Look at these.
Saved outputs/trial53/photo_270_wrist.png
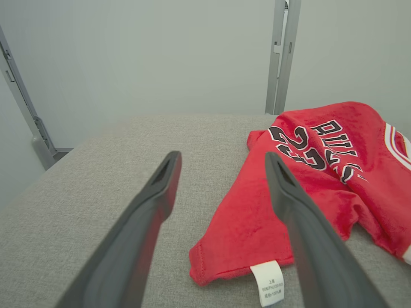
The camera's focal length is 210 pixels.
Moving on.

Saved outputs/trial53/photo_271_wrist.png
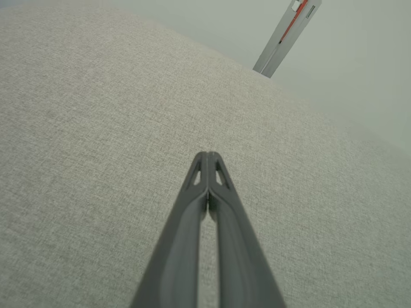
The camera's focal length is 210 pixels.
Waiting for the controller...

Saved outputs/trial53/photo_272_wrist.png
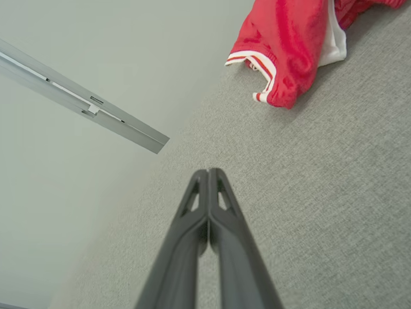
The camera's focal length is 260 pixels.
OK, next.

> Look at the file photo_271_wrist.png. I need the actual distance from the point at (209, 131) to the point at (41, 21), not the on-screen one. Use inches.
10.7
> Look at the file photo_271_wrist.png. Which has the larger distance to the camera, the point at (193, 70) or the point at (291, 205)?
point at (193, 70)
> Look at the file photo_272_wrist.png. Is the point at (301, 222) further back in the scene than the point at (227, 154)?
No.
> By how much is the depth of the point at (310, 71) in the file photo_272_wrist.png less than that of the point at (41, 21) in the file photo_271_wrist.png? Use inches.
1.7
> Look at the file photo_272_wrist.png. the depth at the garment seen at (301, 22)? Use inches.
8.1
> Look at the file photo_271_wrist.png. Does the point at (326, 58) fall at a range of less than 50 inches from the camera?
Yes.
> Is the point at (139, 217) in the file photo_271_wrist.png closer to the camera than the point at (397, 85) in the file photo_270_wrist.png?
Yes.
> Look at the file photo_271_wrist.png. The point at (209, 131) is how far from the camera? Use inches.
8.9
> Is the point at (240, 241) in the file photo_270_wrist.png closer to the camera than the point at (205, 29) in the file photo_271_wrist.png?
Yes.
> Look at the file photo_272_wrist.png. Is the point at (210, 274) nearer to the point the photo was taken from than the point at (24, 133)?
Yes.
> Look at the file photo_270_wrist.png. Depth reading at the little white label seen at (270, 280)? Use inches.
6.7
